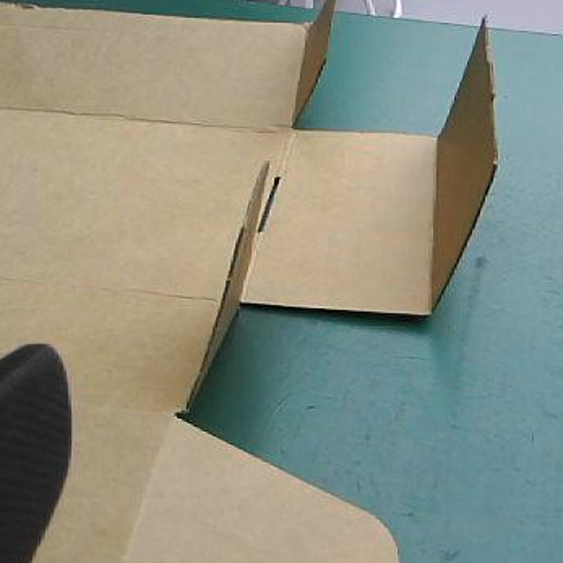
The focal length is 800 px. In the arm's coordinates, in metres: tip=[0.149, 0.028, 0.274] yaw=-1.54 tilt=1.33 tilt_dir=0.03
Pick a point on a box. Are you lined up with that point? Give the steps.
Box: pixel (78, 200)
Spot straight below the gripper: below the image
Offset right in the image ≈ -0.163 m
Offset up in the image ≈ 0.317 m
Image right, in the arm's axes = (cos(yaw), sin(yaw)) = (cos(-1.54), sin(-1.54)) = (0.031, -1.000)
Image up, in the arm's axes = (-sin(yaw), cos(yaw)) = (1.000, 0.031)
Move = offset right × image right + offset up × image up = -0.163 × (0.031, -1.000) + 0.317 × (1.000, 0.031) = (0.312, 0.173) m
Goal = tip + move = (0.149, 0.028) + (0.312, 0.173) = (0.461, 0.201) m
Distance to move = √(0.312² + 0.173²) = 0.357 m
Lined up (within 0.02 m)? 0.357 ≥ 0.02, so no
